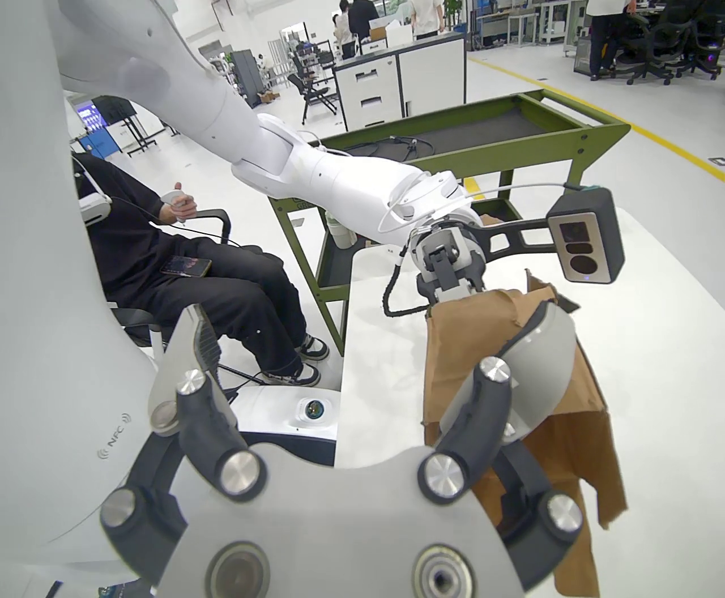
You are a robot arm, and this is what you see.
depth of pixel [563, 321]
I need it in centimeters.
8.3
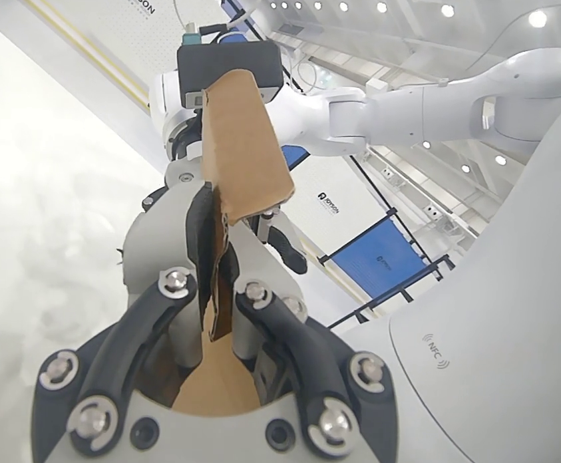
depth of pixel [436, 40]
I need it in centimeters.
566.0
